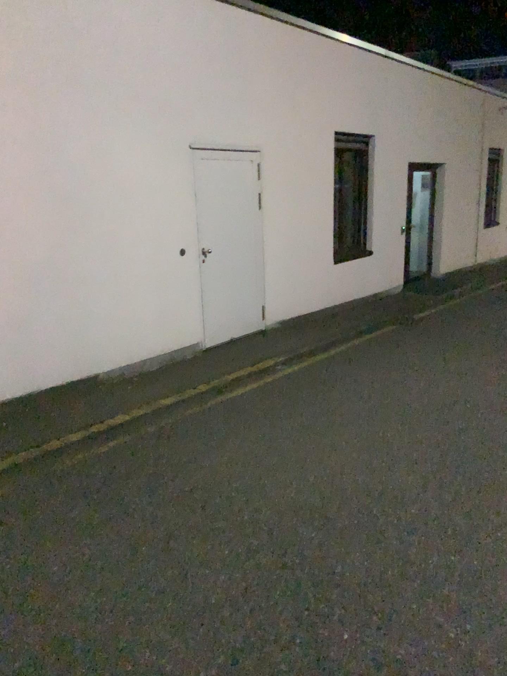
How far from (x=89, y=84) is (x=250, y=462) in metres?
3.26

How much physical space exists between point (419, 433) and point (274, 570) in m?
1.80

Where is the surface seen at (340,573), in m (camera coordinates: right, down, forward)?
(0.38, 1.03, 2.38)

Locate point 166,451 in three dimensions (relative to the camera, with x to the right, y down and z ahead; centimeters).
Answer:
(-58, 81, 374)

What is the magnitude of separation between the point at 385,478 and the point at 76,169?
10.9 ft

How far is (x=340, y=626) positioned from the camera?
82.0 inches

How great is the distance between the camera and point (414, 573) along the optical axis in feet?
7.76

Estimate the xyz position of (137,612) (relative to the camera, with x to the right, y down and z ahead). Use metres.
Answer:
(-0.45, 1.11, 2.19)

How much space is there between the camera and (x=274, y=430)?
403 cm

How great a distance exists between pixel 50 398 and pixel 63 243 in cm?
128

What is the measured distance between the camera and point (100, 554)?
2.59 m

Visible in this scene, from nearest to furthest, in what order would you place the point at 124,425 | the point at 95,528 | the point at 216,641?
the point at 216,641 → the point at 95,528 → the point at 124,425

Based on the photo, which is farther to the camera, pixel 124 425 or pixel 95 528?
pixel 124 425

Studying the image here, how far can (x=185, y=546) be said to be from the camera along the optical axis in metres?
2.63

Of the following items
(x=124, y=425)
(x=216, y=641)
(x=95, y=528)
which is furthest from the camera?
(x=124, y=425)

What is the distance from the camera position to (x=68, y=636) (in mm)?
2084

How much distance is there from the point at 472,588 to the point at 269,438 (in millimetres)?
1820

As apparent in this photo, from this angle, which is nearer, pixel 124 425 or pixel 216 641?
pixel 216 641

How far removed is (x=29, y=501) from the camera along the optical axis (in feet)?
10.2

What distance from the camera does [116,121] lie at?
187 inches

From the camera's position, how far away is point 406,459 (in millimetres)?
3445

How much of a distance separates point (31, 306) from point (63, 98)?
5.36 feet

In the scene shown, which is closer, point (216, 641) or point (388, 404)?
point (216, 641)
